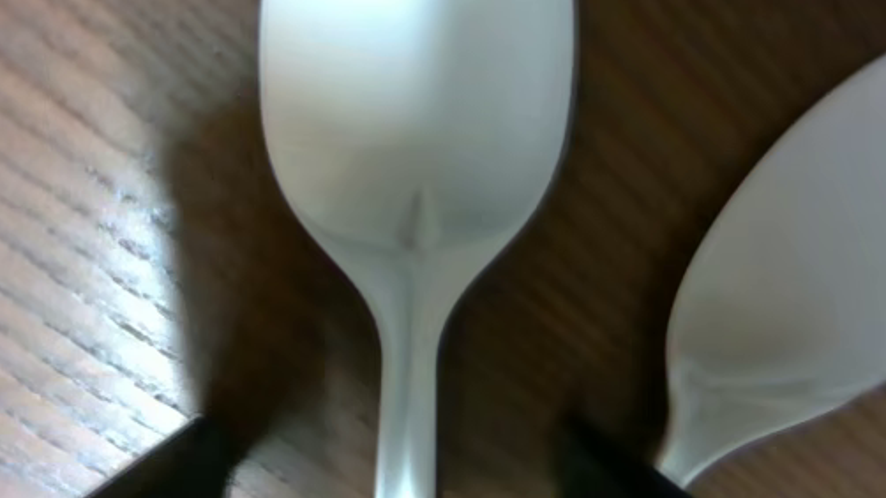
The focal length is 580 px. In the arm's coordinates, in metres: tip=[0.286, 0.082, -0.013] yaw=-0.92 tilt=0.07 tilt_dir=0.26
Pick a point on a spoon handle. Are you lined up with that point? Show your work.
Spoon handle: at (413, 484)
Going straight down, the gripper lands at: (379, 447)
Error right in the image ≈ 0.005 m
Error up in the image ≈ -0.003 m
Image right, in the arm's axes = (cos(yaw), sin(yaw)) = (cos(-0.92), sin(-0.92)) = (0.606, -0.796)
Image up, in the arm's axes = (-sin(yaw), cos(yaw)) = (0.796, 0.606)
Move = error right * image right + error up * image up = 0.005 * (0.606, -0.796) + (-0.003) * (0.796, 0.606) = (0.001, -0.006) m
Goal = tip + move = (0.286, 0.082) + (0.001, -0.006) = (0.287, 0.076) m
Distance to move = sqrt(0.001^2 + (-0.006)^2) = 0.006 m
Lined up (within 0.02 m)? 0.006 < 0.02, so yes
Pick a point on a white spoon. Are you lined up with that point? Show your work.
White spoon: at (419, 22)
Going straight down, the gripper lands at: (379, 447)
Error right in the image ≈ 0.004 m
Error up in the image ≈ 0.066 m
Image right, in the arm's axes = (cos(yaw), sin(yaw)) = (cos(-0.92), sin(-0.92)) = (0.606, -0.796)
Image up, in the arm's axes = (-sin(yaw), cos(yaw)) = (0.796, 0.606)
Move = error right * image right + error up * image up = 0.004 * (0.606, -0.796) + 0.066 * (0.796, 0.606) = (0.055, 0.037) m
Goal = tip + move = (0.286, 0.082) + (0.055, 0.037) = (0.341, 0.119) m
Distance to move = sqrt(0.055^2 + 0.037^2) = 0.066 m
Lined up (within 0.02 m)? 0.066 >= 0.02, so no
